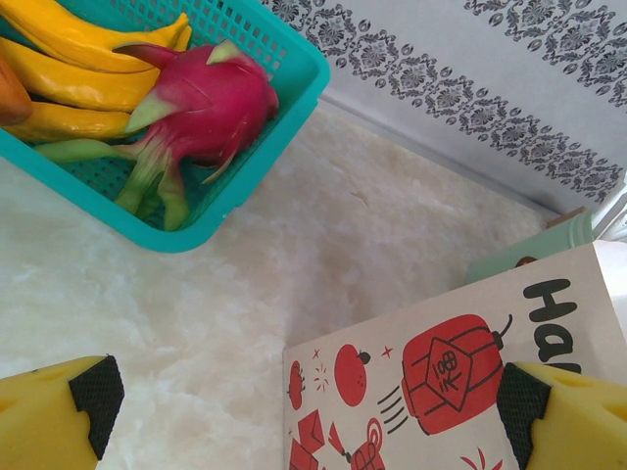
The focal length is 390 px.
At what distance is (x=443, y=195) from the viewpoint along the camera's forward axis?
536 millimetres

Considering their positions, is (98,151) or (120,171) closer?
(98,151)

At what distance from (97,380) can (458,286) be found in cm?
45.6

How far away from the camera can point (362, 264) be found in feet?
1.401

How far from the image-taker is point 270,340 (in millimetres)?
348

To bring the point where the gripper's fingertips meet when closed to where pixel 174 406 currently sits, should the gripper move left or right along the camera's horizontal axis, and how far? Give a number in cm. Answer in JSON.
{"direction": "left", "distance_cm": 10.2}

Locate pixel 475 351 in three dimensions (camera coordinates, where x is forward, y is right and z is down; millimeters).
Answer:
(164, 72, 48)

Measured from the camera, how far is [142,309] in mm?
312

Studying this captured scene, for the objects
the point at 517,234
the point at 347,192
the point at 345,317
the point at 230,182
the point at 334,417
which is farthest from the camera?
the point at 517,234

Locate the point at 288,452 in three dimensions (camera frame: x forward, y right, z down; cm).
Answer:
(30.4, -1.5, 17.1)

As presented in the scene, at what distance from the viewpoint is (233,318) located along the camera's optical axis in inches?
13.44

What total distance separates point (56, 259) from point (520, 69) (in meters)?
0.535

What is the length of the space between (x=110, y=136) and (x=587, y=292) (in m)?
0.344

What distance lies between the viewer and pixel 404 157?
533mm

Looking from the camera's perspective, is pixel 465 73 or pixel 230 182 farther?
pixel 465 73

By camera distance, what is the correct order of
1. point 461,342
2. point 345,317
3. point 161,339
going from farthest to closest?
1. point 345,317
2. point 161,339
3. point 461,342

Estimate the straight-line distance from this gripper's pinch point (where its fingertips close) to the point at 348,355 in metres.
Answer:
0.164

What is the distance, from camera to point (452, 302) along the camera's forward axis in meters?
0.180

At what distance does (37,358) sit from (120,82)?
0.771 feet

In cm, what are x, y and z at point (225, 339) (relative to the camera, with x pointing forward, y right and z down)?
(33.1, -7.0, 8.7)

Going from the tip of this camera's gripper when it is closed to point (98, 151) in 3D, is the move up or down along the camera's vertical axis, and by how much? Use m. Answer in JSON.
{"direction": "up", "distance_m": 0.099}

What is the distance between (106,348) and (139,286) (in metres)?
0.054

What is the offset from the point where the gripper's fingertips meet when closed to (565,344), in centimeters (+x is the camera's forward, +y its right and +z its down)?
(3.8, 8.9, 0.2)

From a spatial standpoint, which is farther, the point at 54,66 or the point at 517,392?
the point at 54,66

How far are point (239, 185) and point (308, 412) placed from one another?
0.573 ft

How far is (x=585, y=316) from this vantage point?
0.419 ft

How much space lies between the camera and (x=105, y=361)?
89 millimetres
